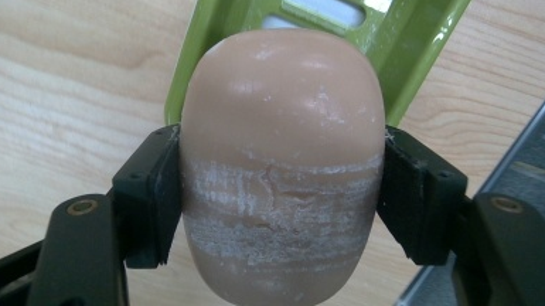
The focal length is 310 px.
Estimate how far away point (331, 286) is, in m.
0.083
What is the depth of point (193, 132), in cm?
7.6
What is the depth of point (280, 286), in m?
0.080
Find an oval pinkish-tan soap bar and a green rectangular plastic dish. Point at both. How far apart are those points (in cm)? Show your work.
Oval pinkish-tan soap bar: at (282, 132), depth ≈ 6.8 cm
Green rectangular plastic dish: at (414, 7), depth ≈ 12.8 cm
Offset in the image plane ≈ 8.0 cm
Depth offset = 12.8 − 6.8 = 6.0 cm
Total distance = √(offset in the image plane² + depth offset²) = √(8.0² + 6.0²) = 10.0 cm
